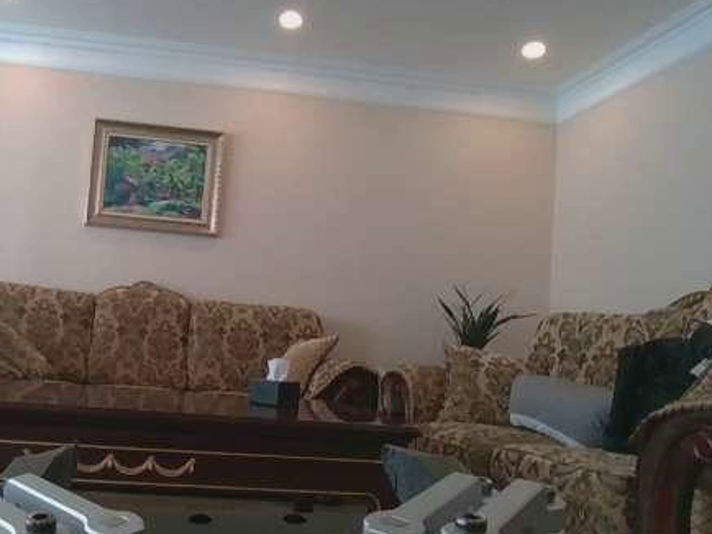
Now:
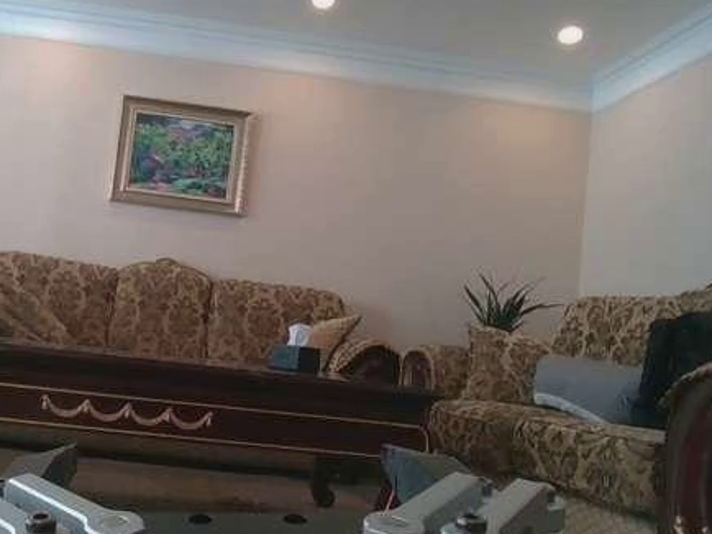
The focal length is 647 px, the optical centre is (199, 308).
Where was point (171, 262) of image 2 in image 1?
[149, 285]
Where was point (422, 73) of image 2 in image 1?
[391, 88]
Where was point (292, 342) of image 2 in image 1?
[272, 377]
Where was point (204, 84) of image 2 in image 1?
[175, 105]
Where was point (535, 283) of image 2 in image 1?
[508, 295]
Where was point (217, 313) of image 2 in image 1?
[196, 335]
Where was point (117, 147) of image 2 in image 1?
[90, 170]
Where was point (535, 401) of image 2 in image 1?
[511, 422]
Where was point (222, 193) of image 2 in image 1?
[197, 213]
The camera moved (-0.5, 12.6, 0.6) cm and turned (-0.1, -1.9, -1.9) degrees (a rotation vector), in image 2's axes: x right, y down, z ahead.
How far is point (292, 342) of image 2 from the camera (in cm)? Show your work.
Match in image 1: (272, 377)
Lens distortion: small
With the camera's turn undone = (272, 377) rotated by (0.1, 1.9, 1.9) degrees = (291, 379)
Parallax in y = 379 - 342 = 37 px
Pixels from centre = 379 - 308 = 71 px
Depth = (focal length × move down - pixels from centre × move ahead) / parallax = (647 × 12.6 - 71 × 0.6) / 37 = (8152.2 - 42.6) / 37 = 8109.6 / 37 = 219.2 cm
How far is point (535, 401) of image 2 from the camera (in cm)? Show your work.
Match in image 1: (511, 422)
Lens distortion: small
With the camera's turn undone = (511, 422) rotated by (0.1, 1.9, 1.9) degrees = (534, 434)
Parallax in y = 434 - 401 = 33 px
Pixels from centre = 434 - 308 = 126 px
Depth = (focal length × move down - pixels from centre × move ahead) / parallax = (647 × 12.6 - 126 × 0.6) / 33 = (8152.2 - 75.6) / 33 = 8076.6 / 33 = 244.7 cm
